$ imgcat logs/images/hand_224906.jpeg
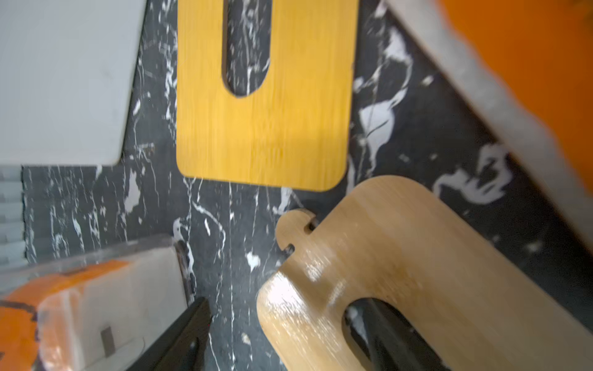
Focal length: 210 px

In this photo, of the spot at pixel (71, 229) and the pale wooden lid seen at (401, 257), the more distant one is the spot at pixel (71, 229).
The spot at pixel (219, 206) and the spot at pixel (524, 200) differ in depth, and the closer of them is the spot at pixel (524, 200).
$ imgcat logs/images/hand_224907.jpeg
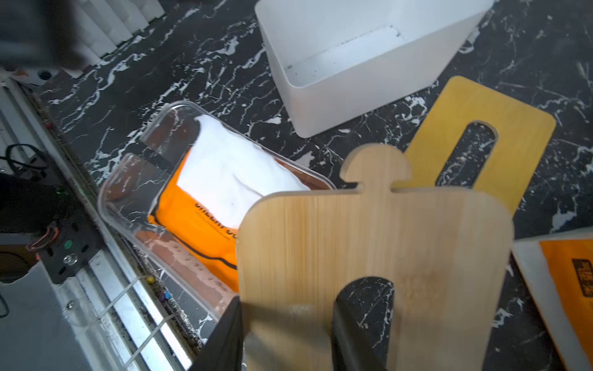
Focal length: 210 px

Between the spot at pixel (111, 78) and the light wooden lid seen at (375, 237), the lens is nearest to the light wooden lid seen at (375, 237).
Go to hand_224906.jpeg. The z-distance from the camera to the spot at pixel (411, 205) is 87 millimeters.
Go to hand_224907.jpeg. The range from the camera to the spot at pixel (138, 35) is 392 millimeters.
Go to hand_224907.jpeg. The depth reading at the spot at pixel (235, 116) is 312 millimeters.
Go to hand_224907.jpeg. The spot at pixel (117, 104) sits 348 millimeters from the camera.
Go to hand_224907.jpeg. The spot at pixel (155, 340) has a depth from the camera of 238 millimeters.
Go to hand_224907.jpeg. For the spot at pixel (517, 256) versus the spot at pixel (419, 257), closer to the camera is the spot at pixel (419, 257).
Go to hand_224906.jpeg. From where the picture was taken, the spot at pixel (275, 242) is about 123 millimeters away.
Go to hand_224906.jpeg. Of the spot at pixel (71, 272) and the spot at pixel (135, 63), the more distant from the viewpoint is the spot at pixel (135, 63).
